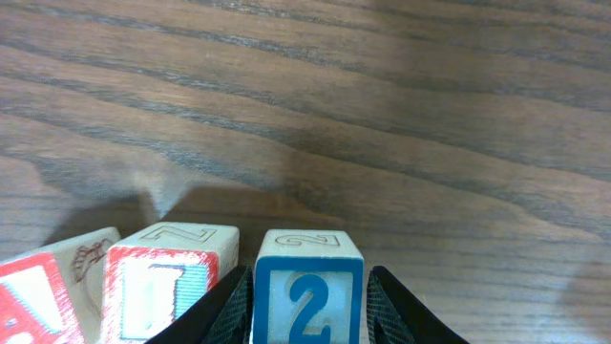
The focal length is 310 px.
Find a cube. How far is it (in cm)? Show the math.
Location: (308, 268)
Endpoints: (254, 286), (362, 288)
Size in pixels = sqrt((362 - 254)**2 + (288 - 286)**2) = 108 px
Real size ~ 2.9 cm
Depth = focal length * real size / size in pixels = 310 * 2.9 / 108 = 8.3 cm
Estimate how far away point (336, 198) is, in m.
0.11
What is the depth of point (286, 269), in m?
0.08
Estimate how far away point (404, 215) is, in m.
0.12
